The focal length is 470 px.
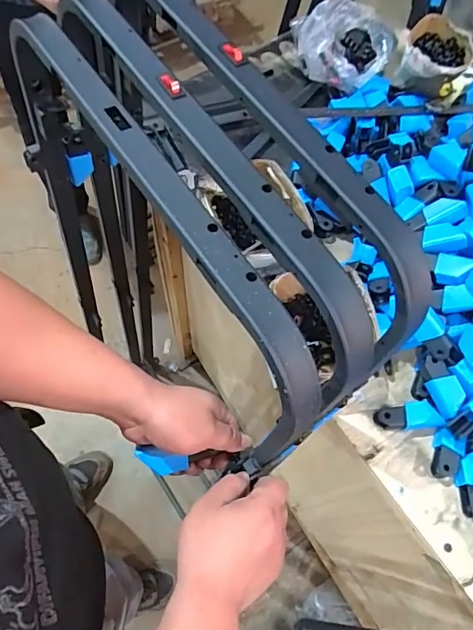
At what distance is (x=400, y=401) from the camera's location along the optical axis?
2.130ft

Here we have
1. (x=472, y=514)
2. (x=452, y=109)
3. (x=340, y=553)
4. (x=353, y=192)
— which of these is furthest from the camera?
(x=340, y=553)

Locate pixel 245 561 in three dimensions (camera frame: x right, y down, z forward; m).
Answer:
(0.007, 0.199, 0.362)

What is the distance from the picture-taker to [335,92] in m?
0.851

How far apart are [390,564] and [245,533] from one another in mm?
566

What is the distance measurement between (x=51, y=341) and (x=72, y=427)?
983mm

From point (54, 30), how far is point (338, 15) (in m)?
0.564

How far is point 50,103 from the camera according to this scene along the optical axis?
0.550 m

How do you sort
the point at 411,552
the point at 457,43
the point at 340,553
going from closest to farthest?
the point at 411,552 → the point at 457,43 → the point at 340,553

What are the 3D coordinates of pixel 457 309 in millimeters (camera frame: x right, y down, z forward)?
(295, -4, 636)

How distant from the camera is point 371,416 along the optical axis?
638 mm

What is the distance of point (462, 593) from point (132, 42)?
715mm

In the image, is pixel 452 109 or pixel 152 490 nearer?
pixel 452 109

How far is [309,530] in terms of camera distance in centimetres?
114.5

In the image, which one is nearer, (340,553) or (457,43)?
(457,43)

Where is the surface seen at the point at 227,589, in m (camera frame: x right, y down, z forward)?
(-0.007, 0.214, 0.348)

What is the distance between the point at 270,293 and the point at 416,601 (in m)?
0.737

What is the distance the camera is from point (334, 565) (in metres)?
1.129

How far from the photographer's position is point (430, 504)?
59.2 centimetres

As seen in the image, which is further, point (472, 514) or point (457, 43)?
point (457, 43)

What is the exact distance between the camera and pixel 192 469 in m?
0.469

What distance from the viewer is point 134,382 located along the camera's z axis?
16.30 inches

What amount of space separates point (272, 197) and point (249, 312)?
0.323ft
